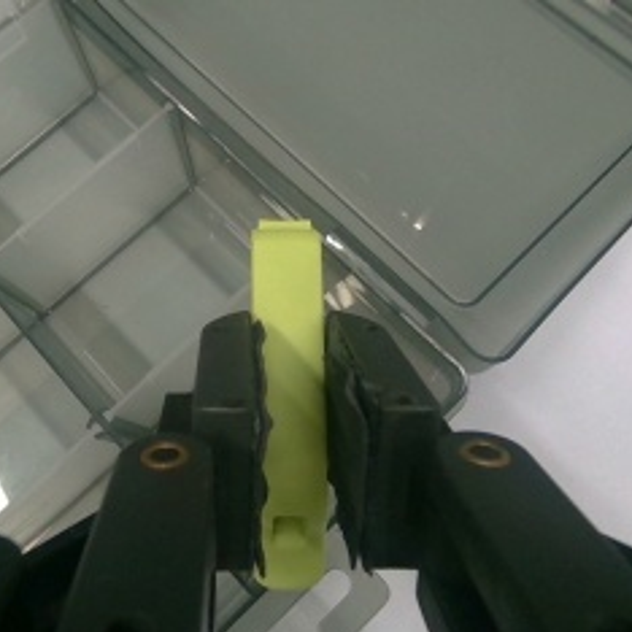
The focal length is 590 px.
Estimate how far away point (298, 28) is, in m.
0.193
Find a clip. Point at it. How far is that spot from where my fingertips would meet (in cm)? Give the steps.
Where the fingertips would meet: pixel (283, 358), depth ≈ 11.2 cm
Clip: pixel (287, 336), depth ≈ 8.9 cm
Ahead = object depth - fingertip depth = 8.9 - 11.2 = -2.3 cm
Right of the fingertips ≈ -0.1 cm
Down from the fingertips ≈ -0.5 cm
Distance = sqrt(ahead^2 + right^2 + down^2) = sqrt((-2.3)^2 + (-0.1)^2 + (-0.5)^2) = 2.4 cm
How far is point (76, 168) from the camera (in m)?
0.190
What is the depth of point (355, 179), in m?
0.177
